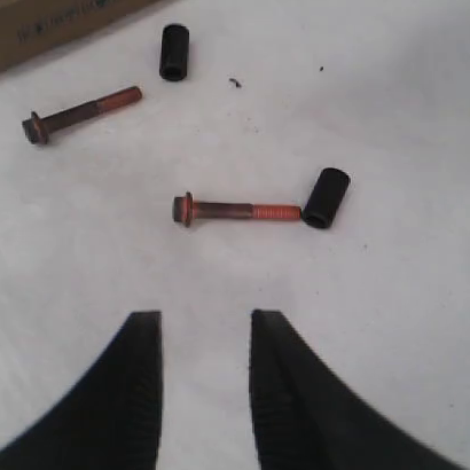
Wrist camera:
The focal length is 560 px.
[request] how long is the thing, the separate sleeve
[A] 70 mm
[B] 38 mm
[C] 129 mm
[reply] [B] 38 mm
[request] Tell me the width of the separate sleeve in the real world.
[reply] 18 mm
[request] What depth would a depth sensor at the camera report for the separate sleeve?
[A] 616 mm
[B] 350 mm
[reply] [B] 350 mm
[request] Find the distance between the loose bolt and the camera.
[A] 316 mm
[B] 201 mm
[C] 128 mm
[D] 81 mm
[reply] [A] 316 mm
